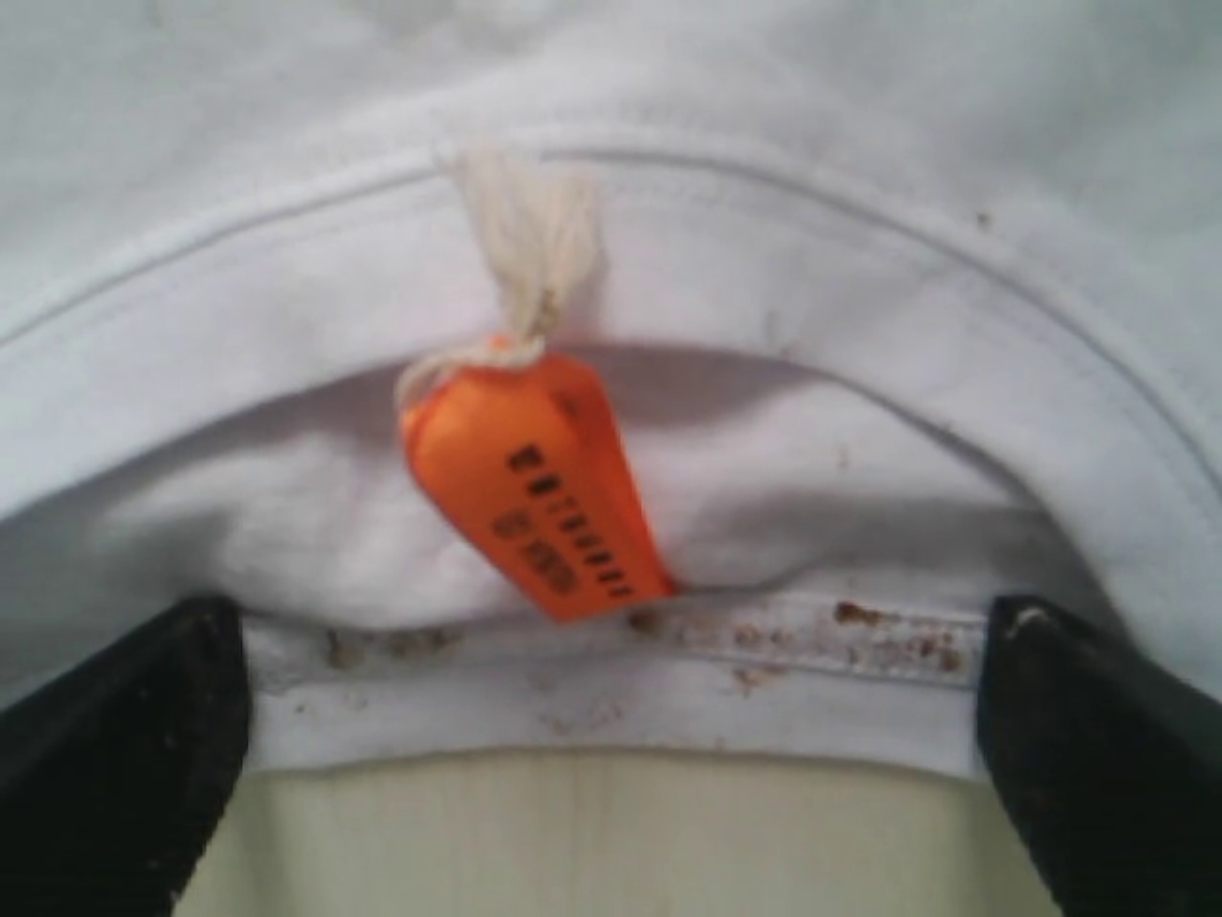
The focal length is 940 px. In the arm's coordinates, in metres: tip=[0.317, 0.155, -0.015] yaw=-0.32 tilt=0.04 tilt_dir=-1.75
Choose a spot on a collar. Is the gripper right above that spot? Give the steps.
Collar: pixel (631, 679)
Spot straight below the gripper: (620, 651)
Gap right in the picture: about 0.001 m
Gap up in the picture: about -0.005 m
Picture right, in the arm's axes = (cos(yaw), sin(yaw)) = (cos(-0.32), sin(-0.32)) = (0.949, -0.315)
Picture up, in the arm's axes = (-sin(yaw), cos(yaw)) = (0.315, 0.949)
Move = gap right * picture right + gap up * picture up = 0.001 * (0.949, -0.315) + (-0.005) * (0.315, 0.949) = (-0.001, -0.005) m
Goal = tip + move = (0.317, 0.155) + (-0.001, -0.005) = (0.316, 0.150) m
Distance to move = sqrt((-0.001)^2 + (-0.005)^2) = 0.005 m
Lined up (within 0.02 m)? 0.005 < 0.02, so yes
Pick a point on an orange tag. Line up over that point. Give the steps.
Orange tag: pixel (526, 478)
Spot straight below the gripper: (620, 651)
Gap right in the picture: about -0.010 m
Gap up in the picture: about 0.036 m
Picture right, in the arm's axes = (cos(yaw), sin(yaw)) = (cos(-0.32), sin(-0.32)) = (0.949, -0.315)
Picture up, in the arm's axes = (-sin(yaw), cos(yaw)) = (0.315, 0.949)
Move = gap right * picture right + gap up * picture up = -0.010 * (0.949, -0.315) + 0.036 * (0.315, 0.949) = (0.002, 0.037) m
Goal = tip + move = (0.317, 0.155) + (0.002, 0.037) = (0.319, 0.192) m
Distance to move = sqrt(0.002^2 + 0.037^2) = 0.037 m
Lined up to begin with (within 0.02 m)? 0.037 >= 0.02, so no
